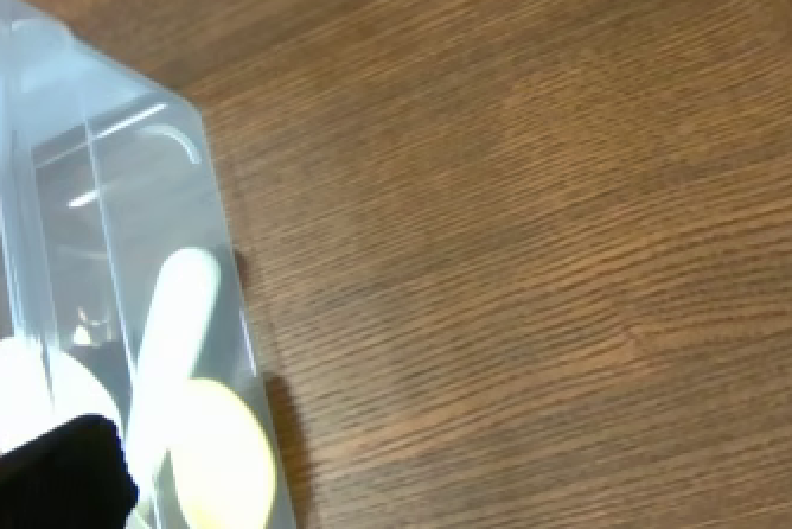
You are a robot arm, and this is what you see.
[request] The pale yellow utensil: how far in front of the fingers, along the direction the hand points in centimeters? Roughly is fine.
[reply] 11
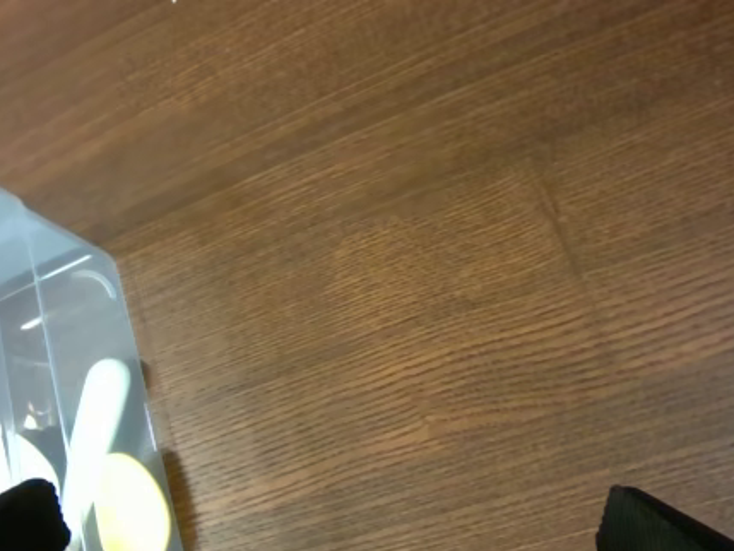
[request] The pale yellow utensil at (132,507): how far in front of the fingers, along the direction the hand points in centimeters? Roughly is fine.
[reply] 11
